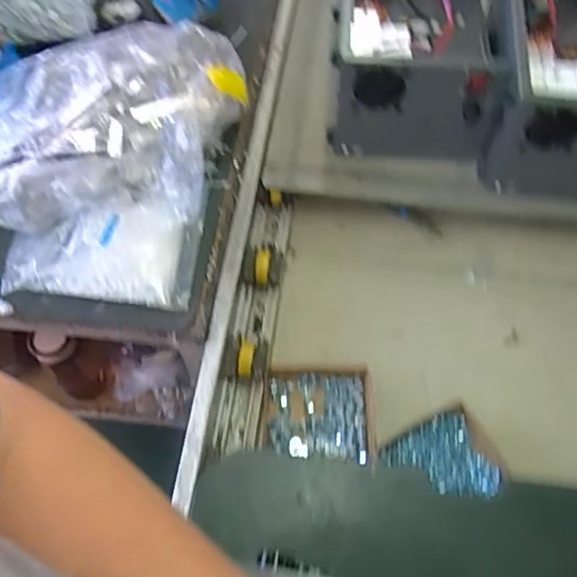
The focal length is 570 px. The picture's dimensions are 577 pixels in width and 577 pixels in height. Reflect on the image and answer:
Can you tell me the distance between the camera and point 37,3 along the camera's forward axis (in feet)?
3.137

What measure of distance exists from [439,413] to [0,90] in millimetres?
746

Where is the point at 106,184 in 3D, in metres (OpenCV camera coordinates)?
(-0.245, -0.141, 0.785)

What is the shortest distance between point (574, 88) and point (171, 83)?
1.842ft

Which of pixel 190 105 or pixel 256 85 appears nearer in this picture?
pixel 190 105

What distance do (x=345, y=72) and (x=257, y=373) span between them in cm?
41.4

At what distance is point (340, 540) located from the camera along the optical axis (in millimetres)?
609

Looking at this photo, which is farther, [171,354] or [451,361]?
[171,354]

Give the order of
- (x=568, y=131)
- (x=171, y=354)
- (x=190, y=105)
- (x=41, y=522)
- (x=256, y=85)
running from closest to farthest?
(x=41, y=522), (x=568, y=131), (x=190, y=105), (x=256, y=85), (x=171, y=354)

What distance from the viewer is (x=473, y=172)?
852 mm

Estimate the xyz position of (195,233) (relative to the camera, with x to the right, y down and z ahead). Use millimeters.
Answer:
(-126, -75, 784)

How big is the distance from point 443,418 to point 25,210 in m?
0.627

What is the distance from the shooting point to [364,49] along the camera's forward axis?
0.765 m

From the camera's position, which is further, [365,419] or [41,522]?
[365,419]

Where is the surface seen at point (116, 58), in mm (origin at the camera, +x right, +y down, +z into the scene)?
(-241, -324, 814)

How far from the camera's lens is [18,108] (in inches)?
31.49

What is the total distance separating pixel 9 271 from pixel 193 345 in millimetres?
269

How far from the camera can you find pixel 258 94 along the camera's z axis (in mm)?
947

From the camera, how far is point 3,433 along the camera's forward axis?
334 mm

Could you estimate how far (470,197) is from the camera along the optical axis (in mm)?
838

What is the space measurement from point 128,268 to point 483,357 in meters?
0.498

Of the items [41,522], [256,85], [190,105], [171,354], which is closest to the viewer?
[41,522]

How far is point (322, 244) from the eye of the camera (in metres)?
0.889
